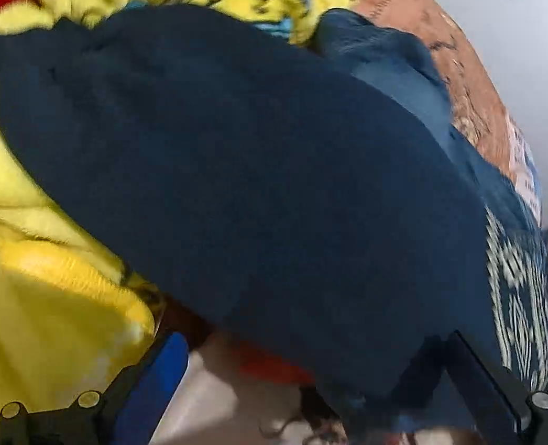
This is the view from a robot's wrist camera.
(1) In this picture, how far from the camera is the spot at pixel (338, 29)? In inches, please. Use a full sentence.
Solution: The distance between the lens and the spot at pixel (338, 29) is 9.3 in.
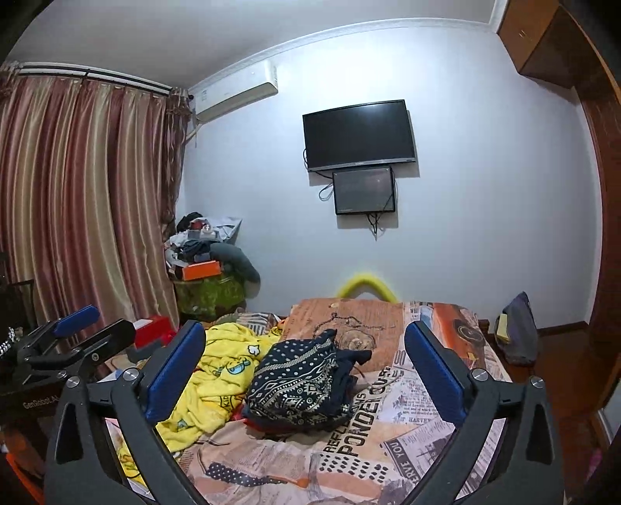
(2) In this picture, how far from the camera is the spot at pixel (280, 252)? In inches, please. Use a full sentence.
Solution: The distance between the lens and the spot at pixel (280, 252) is 73.2 in.
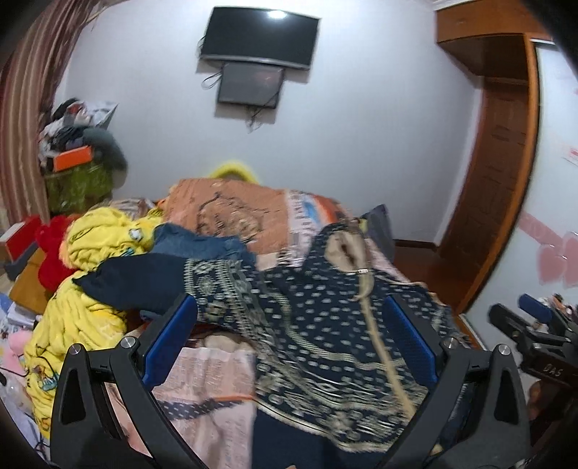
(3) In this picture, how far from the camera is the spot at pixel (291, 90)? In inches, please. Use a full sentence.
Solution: The distance between the lens and the spot at pixel (291, 90) is 50.0 in.
